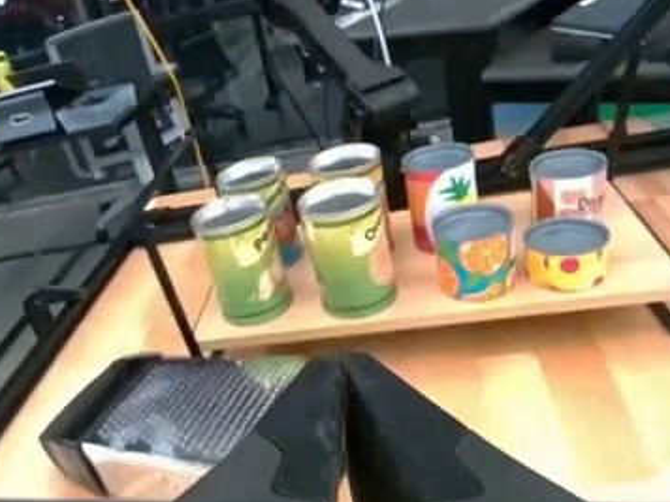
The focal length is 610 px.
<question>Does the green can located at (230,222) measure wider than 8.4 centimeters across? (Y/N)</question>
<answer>N</answer>
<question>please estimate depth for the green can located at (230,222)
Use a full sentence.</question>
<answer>Along the camera's viewing axis, the green can located at (230,222) is 50.0 centimeters out.</answer>
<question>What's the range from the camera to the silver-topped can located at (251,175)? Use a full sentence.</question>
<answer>Seen from the camera, the silver-topped can located at (251,175) lies at a depth of 60.1 centimeters.</answer>
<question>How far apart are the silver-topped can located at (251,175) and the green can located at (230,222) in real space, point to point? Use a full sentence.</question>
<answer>The actual distance between the silver-topped can located at (251,175) and the green can located at (230,222) is close to 11.5 centimeters.</answer>
